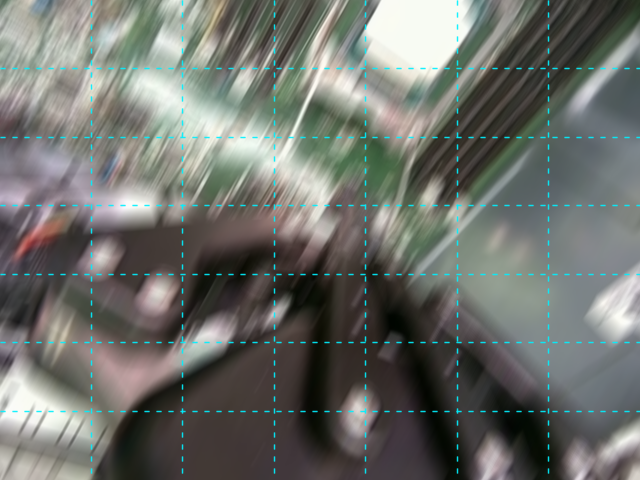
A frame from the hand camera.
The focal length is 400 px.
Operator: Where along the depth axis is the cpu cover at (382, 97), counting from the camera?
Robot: Around 20 cm.
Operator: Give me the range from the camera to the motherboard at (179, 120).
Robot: Around 21 cm.
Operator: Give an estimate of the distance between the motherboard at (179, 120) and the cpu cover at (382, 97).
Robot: Around 11 cm.
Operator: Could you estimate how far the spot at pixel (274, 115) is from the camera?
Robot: Around 21 cm.
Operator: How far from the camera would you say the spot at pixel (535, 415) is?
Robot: Around 9 cm.
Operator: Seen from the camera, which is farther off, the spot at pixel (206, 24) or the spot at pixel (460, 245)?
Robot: The spot at pixel (460, 245).
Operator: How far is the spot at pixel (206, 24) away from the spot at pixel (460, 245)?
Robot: Around 18 cm.
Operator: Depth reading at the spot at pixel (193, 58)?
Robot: Around 19 cm.
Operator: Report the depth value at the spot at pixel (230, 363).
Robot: Around 7 cm.
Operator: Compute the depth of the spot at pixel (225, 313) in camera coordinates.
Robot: Around 11 cm.
